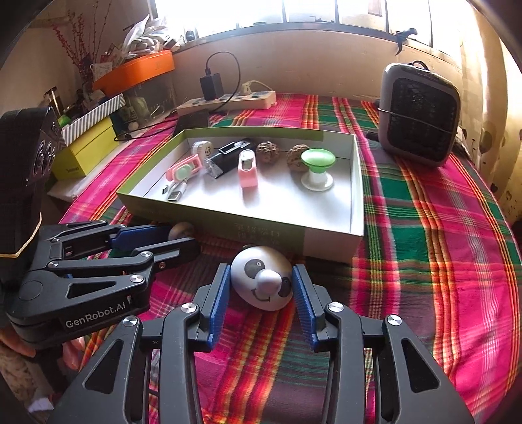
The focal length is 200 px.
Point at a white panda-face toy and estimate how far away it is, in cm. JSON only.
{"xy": [260, 271], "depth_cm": 11.7}
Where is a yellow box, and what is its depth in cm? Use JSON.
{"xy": [98, 137], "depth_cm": 35.0}
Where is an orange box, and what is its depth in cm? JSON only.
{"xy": [136, 71], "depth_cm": 35.0}
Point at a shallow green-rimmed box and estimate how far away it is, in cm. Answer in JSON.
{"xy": [270, 209], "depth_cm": 18.4}
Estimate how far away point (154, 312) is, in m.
0.129
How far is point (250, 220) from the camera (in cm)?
13.4
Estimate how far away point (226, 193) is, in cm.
20.6
